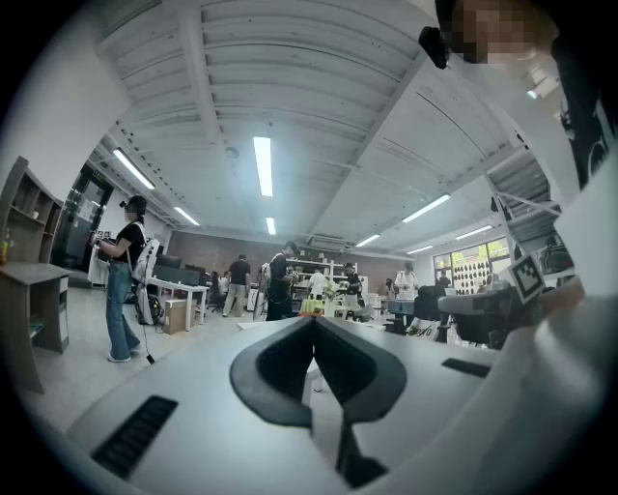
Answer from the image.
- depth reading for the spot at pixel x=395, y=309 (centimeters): 260
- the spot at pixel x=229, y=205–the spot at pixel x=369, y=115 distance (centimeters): 367
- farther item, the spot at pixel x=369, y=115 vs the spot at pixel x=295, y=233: spot at pixel x=295, y=233
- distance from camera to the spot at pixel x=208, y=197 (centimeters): 316
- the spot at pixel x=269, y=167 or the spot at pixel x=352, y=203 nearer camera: spot at pixel x=269, y=167
